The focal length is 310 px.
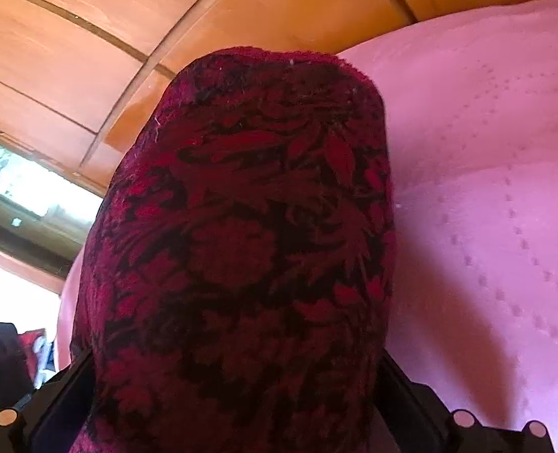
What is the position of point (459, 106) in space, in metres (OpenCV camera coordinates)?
(0.128, -0.087, 0.182)

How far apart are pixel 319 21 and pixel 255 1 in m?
0.079

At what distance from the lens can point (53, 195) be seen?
2.531 metres

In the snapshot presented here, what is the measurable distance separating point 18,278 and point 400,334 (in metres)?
2.618

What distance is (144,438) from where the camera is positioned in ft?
0.216

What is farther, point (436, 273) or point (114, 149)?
point (114, 149)

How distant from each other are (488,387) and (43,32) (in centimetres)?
68.4

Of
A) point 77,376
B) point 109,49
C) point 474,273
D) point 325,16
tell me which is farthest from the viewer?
point 109,49

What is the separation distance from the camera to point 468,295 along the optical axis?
12.7 centimetres

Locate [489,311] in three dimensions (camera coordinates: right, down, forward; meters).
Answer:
(0.098, 0.034, 0.116)

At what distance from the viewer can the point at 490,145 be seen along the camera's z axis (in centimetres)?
15.3

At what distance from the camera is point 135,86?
1.584 ft

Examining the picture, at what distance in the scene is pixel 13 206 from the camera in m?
2.419

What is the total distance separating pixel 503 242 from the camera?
4.92 inches

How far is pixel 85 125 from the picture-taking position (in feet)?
2.020

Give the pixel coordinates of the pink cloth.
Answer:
[512,179]

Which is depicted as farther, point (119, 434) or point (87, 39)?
point (87, 39)

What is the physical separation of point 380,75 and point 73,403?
12.55 inches
